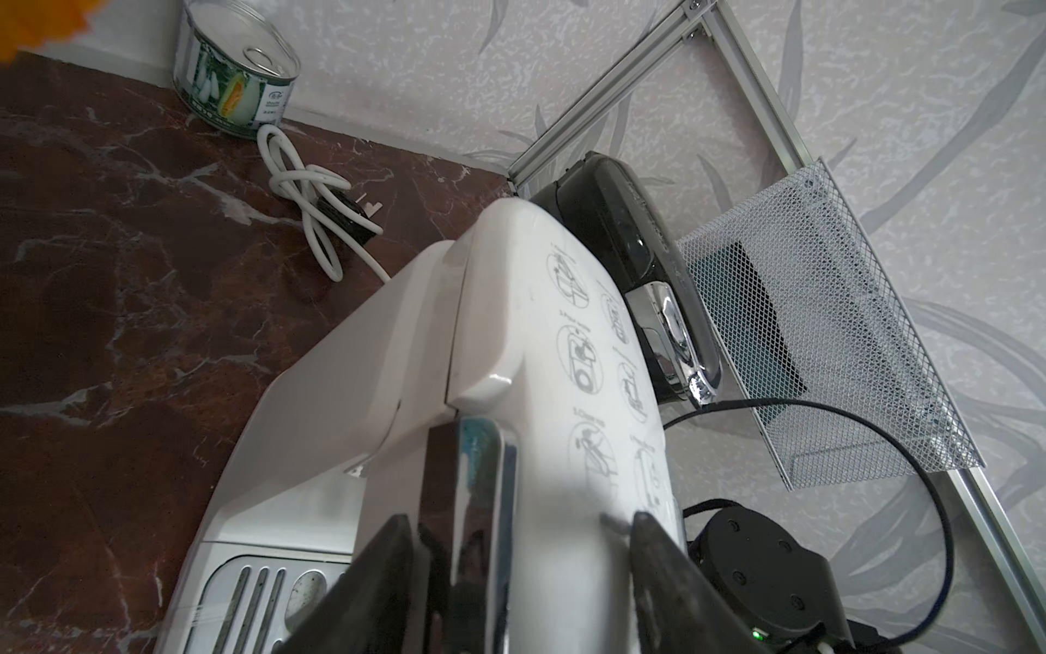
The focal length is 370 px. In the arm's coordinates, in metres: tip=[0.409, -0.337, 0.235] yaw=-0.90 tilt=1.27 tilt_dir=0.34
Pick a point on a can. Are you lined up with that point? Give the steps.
Can: pixel (237, 68)
Where the gripper would land if lowered straight down: (520, 532)
Offset right in the image ≈ -0.148 m
Offset up in the image ≈ 0.291 m
Image right, in the arm's axes = (cos(yaw), sin(yaw)) = (cos(-0.90), sin(-0.90)) = (0.622, -0.783)
Image up, in the arm's axes = (-sin(yaw), cos(yaw)) = (0.783, 0.622)
Move = offset right × image right + offset up × image up = -0.148 × (0.622, -0.783) + 0.291 × (0.783, 0.622) = (0.136, 0.297) m
New position = tip + move = (0.409, -0.337) + (0.136, 0.297) = (0.545, -0.040) m
Distance to move = √(0.136² + 0.297²) = 0.327 m
Lined up (within 0.02 m)? 0.327 ≥ 0.02, so no
